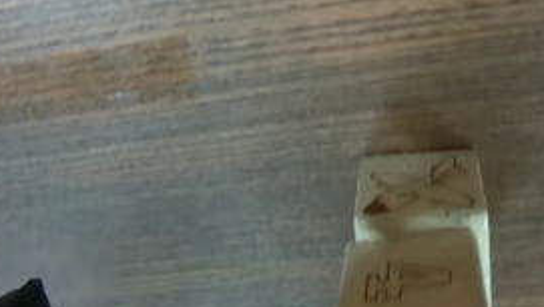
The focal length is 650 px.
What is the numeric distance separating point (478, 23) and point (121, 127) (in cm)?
9.8

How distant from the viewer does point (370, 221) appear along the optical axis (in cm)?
14.2

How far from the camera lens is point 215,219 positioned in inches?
7.57

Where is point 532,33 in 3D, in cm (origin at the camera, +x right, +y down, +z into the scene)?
(6.3, -2.9, 14.8)

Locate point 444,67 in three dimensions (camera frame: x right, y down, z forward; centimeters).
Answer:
(4.3, -2.1, 15.7)

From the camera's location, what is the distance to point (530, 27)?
0.484 ft

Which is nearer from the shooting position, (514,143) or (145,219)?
(514,143)

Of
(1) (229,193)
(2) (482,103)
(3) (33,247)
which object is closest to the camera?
(2) (482,103)

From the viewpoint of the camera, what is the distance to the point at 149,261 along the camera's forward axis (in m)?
0.204

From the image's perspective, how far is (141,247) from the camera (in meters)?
0.202

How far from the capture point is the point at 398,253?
13.0 cm

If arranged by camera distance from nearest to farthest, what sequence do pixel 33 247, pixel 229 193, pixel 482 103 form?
pixel 482 103
pixel 229 193
pixel 33 247

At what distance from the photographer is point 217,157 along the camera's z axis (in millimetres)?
182

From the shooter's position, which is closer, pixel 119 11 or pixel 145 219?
pixel 119 11

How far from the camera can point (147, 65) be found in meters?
0.172

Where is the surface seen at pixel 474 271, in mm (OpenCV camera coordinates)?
(38, 22, 121)

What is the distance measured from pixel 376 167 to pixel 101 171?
78mm

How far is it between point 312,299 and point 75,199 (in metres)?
0.075

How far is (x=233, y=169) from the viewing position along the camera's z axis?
18.3 centimetres

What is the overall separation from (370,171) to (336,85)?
0.023m

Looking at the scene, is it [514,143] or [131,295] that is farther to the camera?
[131,295]

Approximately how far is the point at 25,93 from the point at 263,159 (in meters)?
0.066

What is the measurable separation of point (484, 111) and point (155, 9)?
87 mm
